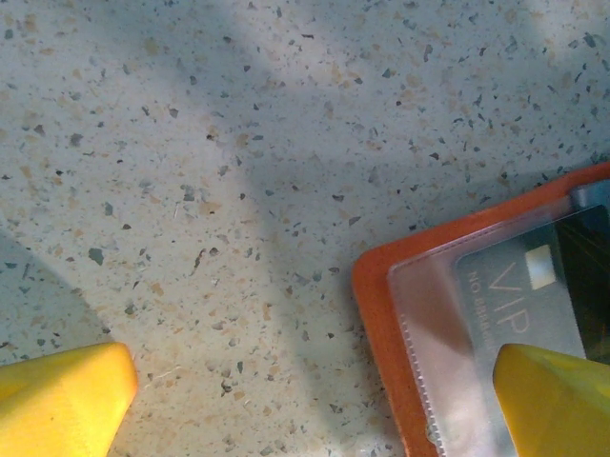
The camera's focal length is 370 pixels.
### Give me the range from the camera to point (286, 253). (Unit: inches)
From where the picture was taken, point (286, 253) is about 3.9 in away.

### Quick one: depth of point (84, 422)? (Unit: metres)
Point (84, 422) lies at roughly 0.076 m from the camera.

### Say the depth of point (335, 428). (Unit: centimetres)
Looking through the camera, point (335, 428) is about 10.4 cm away.

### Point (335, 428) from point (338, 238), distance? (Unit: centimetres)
Straight-line distance, point (335, 428) to point (338, 238): 5.4 cm.

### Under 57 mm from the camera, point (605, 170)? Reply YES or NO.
NO

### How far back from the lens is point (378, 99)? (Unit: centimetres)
In this image, the depth of point (378, 99) is roughly 10.3 cm.

